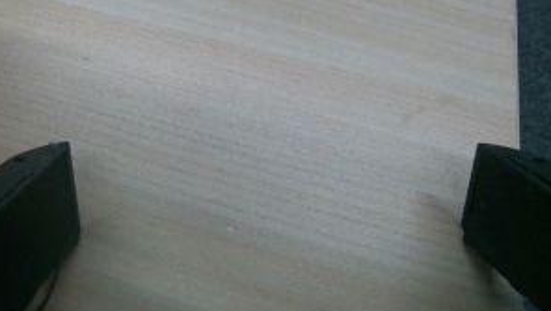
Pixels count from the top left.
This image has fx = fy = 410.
range to the spot at pixel (x=242, y=295) (cm): 9.6
range to the spot at pixel (x=282, y=211) (cm): 10.4
range to the spot at pixel (x=120, y=38) (cm): 12.0
range to the spot at pixel (x=155, y=250) (cm): 9.8
range to the spot at pixel (x=326, y=207) (cm): 10.6
range to the spot at pixel (x=97, y=131) (cm): 10.8
